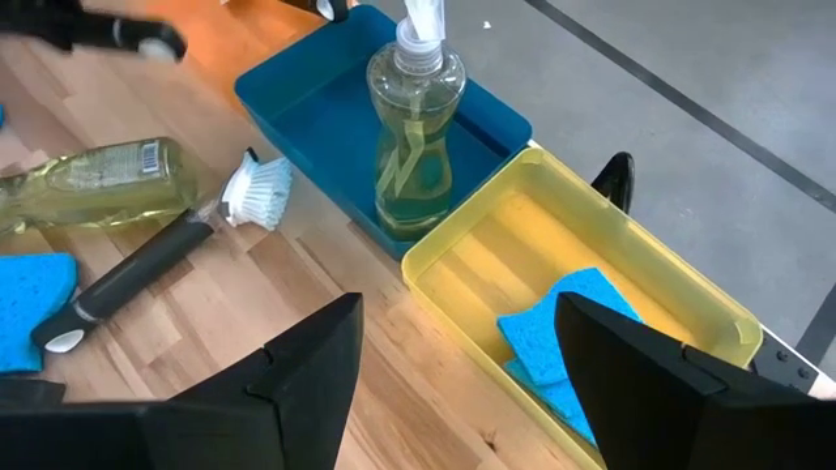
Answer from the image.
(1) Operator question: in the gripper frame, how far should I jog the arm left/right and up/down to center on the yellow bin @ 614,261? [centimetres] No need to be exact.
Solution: Move the gripper 18 cm right and 12 cm down.
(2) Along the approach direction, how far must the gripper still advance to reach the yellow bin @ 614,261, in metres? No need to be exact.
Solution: Looks like 0.29 m.
